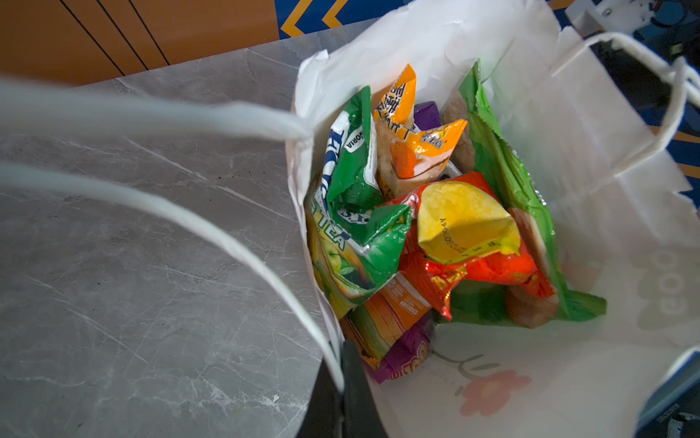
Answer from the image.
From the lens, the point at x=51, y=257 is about 31 centimeters away.
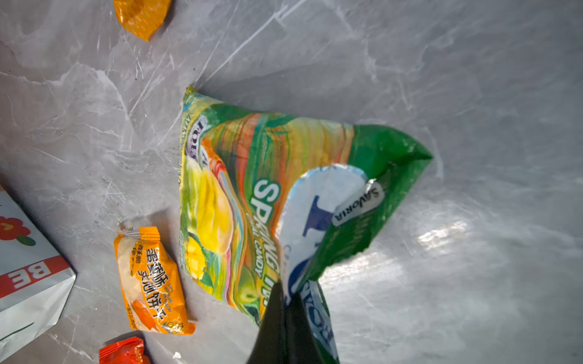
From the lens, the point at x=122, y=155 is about 19 centimeters away.
